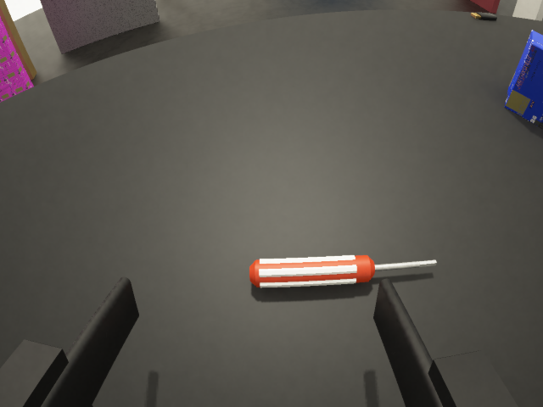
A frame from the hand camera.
Prompt: The screwdriver near [321, 270] or the USB stick near [484, 16]: which one is farther away from the camera?
Response: The USB stick

Prompt: Is the point at [470, 116] nearer the camera than the point at [229, 269], or is it the reverse?
Response: The point at [229, 269]

Prompt: What is the true 3D distance from the screwdriver near [321, 270] to the USB stick near [484, 16] (metres)?
Response: 0.494 m

Prompt: How far is the point at [229, 269] located from the point at [470, 116] (metres)?
Response: 0.228 m

Prompt: In this picture, how far from the camera is the point at [361, 91] (metres)?
Response: 0.254 m

Prompt: What's farther from the viewpoint: the point at [300, 245] or the point at [359, 172]?
Response: The point at [359, 172]

Prompt: How far is the point at [381, 230] from me, looking through this camera (metres)?
Response: 0.177 m

Prompt: How far into the scene is the point at [497, 66], counting from the camera (metres)?
Response: 0.291 m

